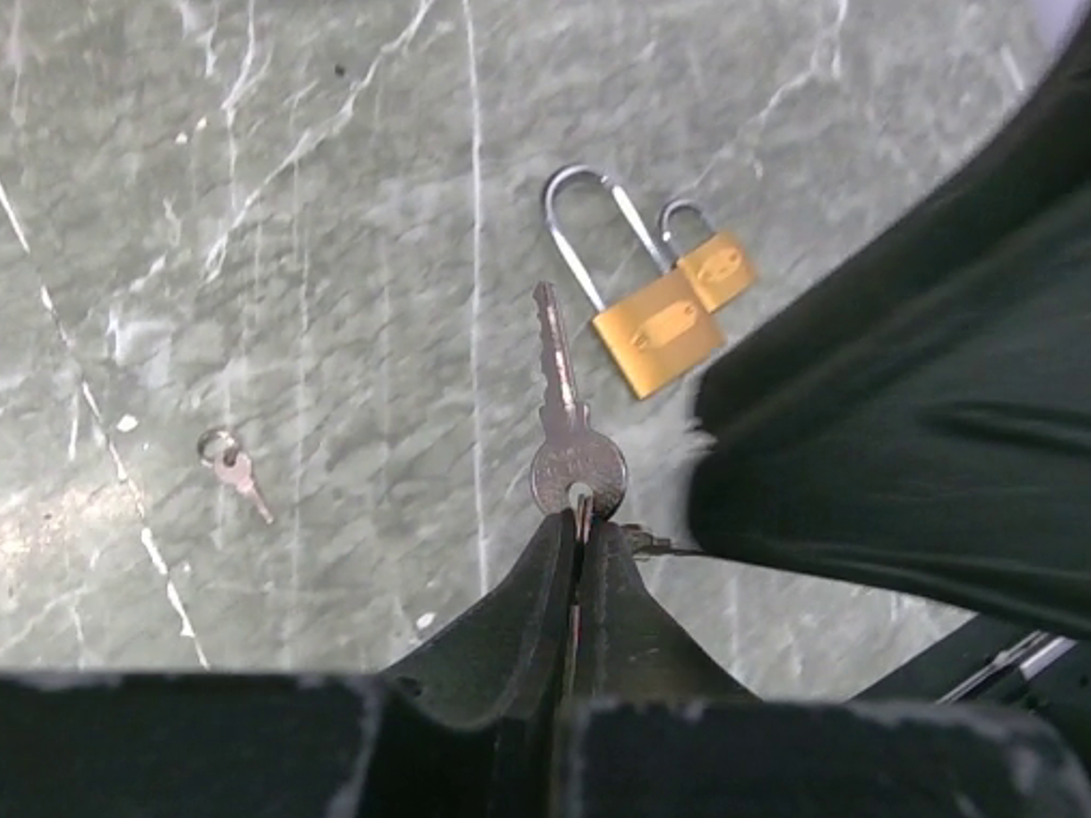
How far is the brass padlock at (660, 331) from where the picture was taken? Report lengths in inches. 16.0 inches.
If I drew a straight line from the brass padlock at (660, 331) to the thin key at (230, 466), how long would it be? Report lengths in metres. 0.200 metres.
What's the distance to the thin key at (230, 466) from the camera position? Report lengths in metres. 0.340 metres.
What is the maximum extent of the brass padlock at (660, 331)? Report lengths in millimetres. 117 millimetres.
